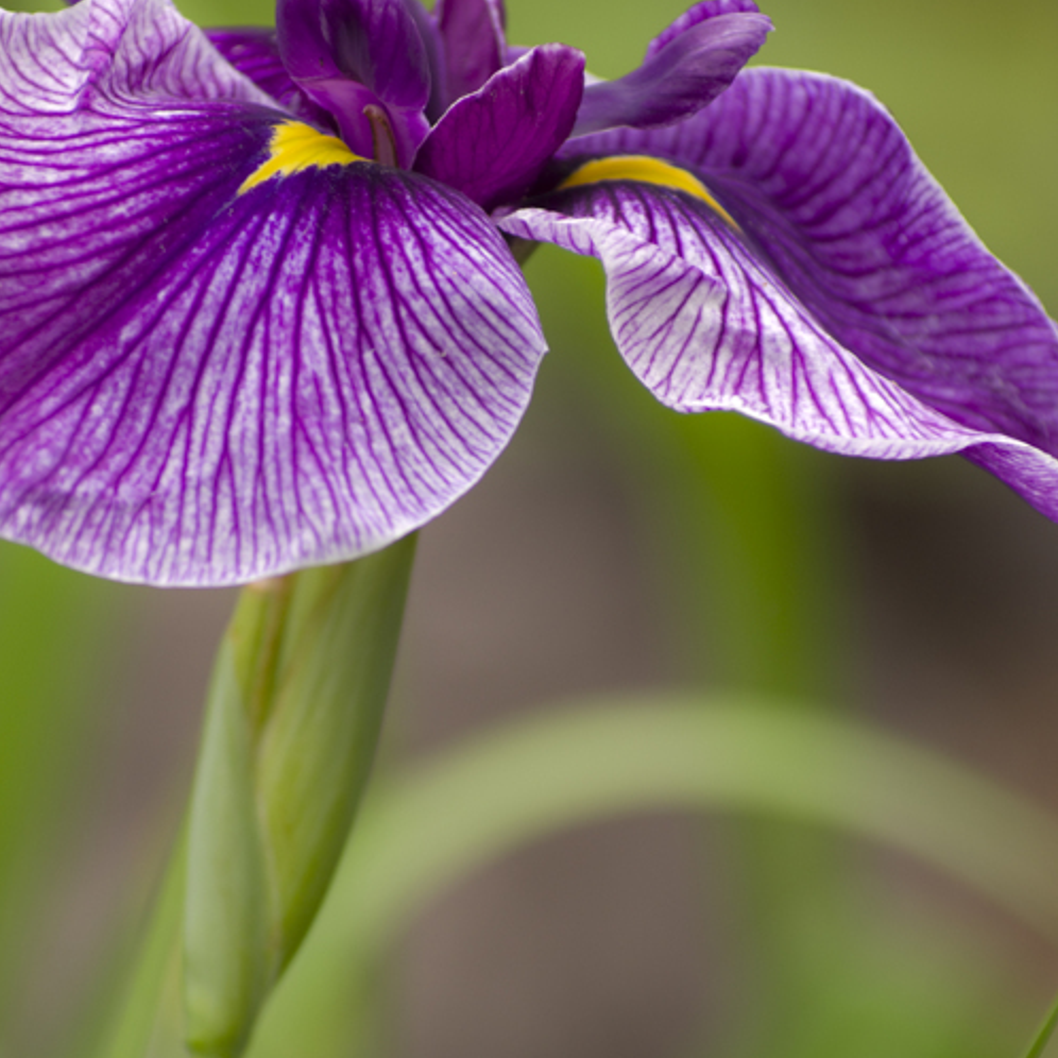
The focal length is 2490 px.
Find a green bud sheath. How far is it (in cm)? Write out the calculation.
Pixel: (281, 776)
Opposite edges: (207, 1050), (353, 559)
Size in pixels = √((353 − 207)² + (1050 − 559)²) = 512 px
Actual size ≈ 5.9 cm
Distance from the camera = focal length × actual size ÷ size in pixels = 2490 × 5.9 ÷ 512 = 28.7 cm
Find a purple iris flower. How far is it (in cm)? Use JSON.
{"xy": [374, 260], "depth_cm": 26.8}
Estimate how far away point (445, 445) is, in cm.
25.6
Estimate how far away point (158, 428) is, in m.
0.255
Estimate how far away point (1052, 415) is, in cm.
29.9
